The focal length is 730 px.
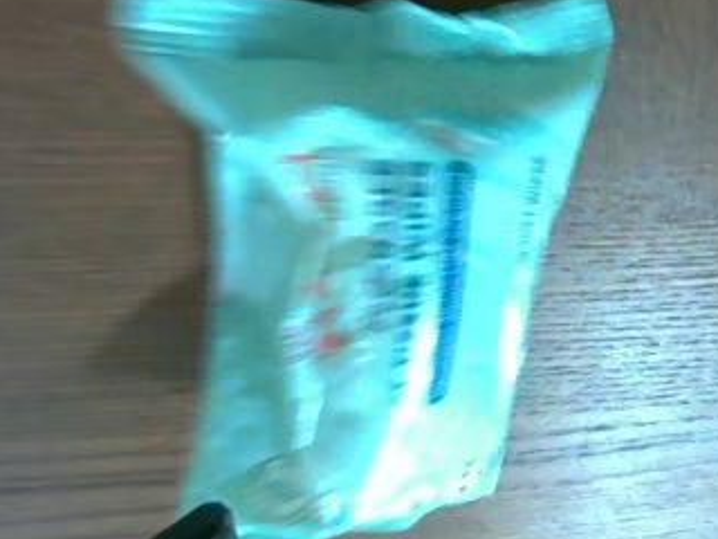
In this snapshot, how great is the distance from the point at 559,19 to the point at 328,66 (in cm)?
4.7

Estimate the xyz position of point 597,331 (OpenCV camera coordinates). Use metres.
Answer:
(0.062, 0.016, 0.182)

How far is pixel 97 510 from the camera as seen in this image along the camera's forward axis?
204 mm

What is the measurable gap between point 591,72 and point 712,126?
3.5cm

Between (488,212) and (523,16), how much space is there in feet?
0.130

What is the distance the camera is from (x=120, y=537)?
0.210 m

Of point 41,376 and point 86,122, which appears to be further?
point 41,376

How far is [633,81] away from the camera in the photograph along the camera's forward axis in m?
0.149

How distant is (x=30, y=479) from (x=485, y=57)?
152 mm

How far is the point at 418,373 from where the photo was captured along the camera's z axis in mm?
149

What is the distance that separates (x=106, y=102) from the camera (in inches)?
5.96

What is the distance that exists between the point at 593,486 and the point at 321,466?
0.096 metres

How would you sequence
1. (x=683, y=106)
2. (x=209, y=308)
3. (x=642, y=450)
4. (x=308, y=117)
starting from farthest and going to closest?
(x=642, y=450) → (x=209, y=308) → (x=683, y=106) → (x=308, y=117)

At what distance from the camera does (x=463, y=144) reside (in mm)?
129

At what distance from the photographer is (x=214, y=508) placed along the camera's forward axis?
96mm

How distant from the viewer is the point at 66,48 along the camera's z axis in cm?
14.6

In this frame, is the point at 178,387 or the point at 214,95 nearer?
the point at 214,95

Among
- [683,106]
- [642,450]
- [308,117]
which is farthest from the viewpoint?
[642,450]

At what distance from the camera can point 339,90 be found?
0.426 ft

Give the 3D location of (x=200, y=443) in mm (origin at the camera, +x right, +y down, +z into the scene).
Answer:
(-38, 44, 191)

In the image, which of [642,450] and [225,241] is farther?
[642,450]

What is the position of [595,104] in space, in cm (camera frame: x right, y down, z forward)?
(5.1, -3.6, 15.0)

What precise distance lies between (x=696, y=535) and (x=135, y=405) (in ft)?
0.579
